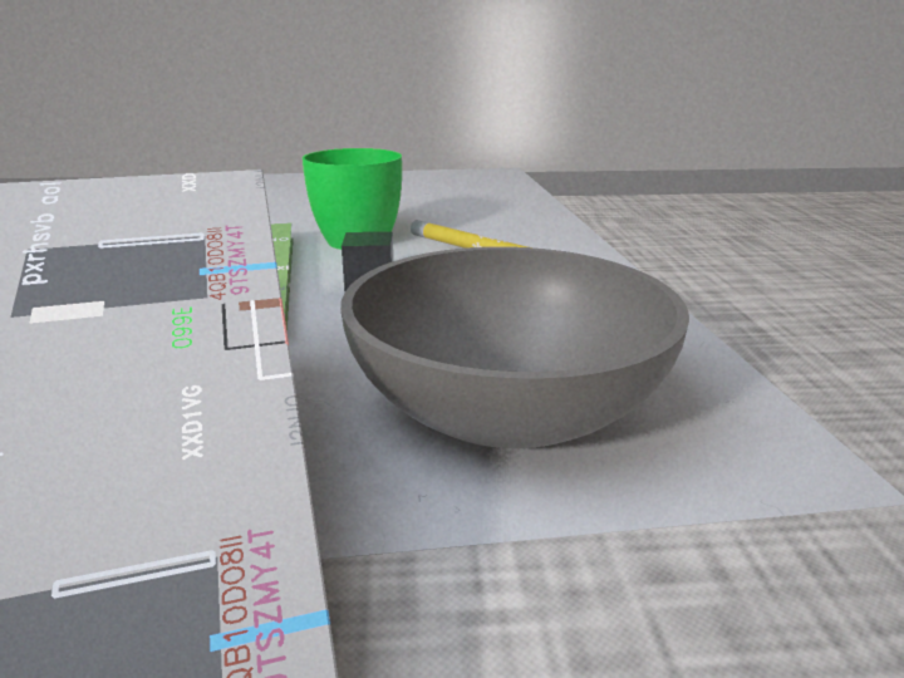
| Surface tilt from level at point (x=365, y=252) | 89° |
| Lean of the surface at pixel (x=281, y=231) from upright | 90° |
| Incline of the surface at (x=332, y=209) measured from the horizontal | 80° |
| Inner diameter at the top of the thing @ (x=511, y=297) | 0.12 meters |
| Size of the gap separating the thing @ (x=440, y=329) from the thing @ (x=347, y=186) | 0.15 meters |
